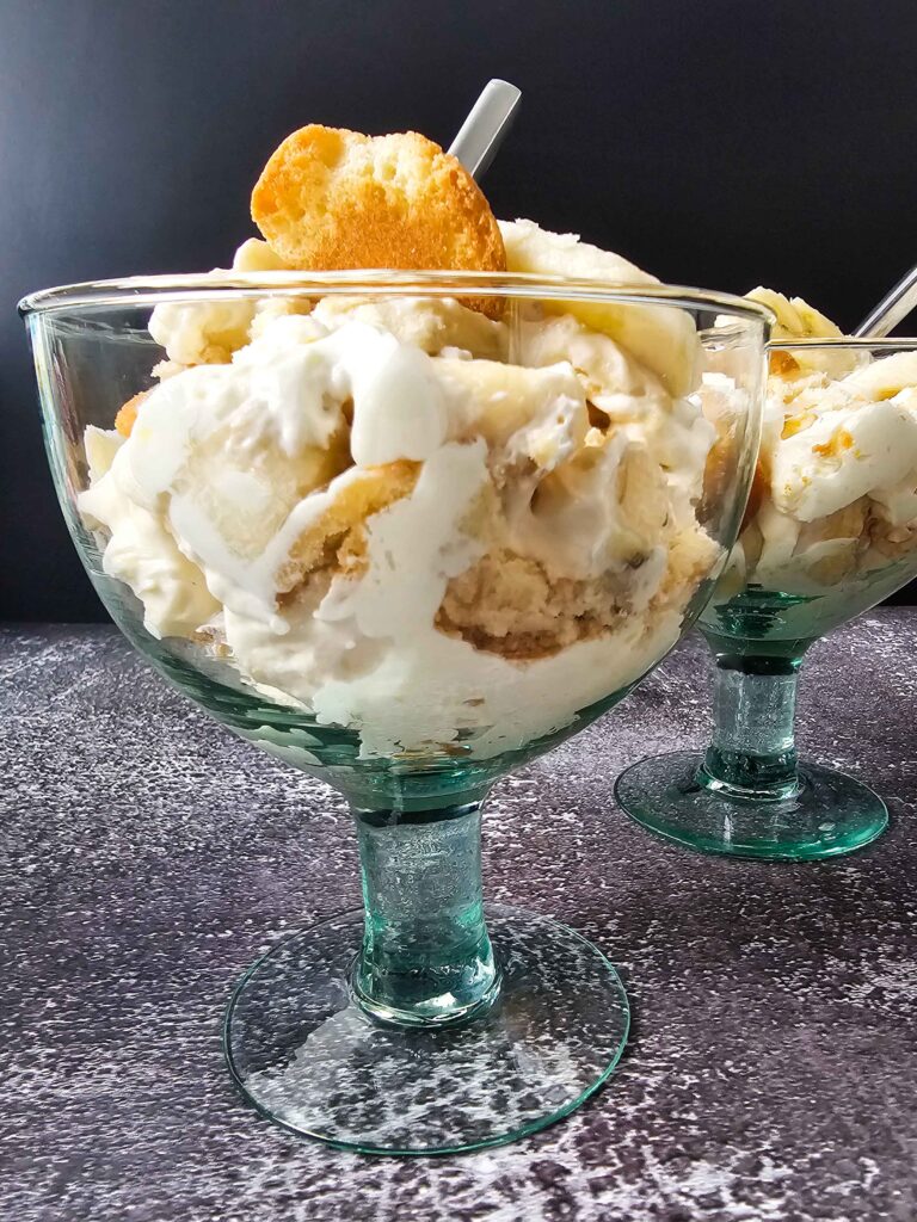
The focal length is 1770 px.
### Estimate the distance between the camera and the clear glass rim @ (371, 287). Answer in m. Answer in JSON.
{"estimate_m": 0.246}

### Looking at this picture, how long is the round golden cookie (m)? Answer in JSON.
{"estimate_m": 0.038}

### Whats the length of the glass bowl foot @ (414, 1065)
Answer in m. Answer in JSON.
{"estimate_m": 0.070}

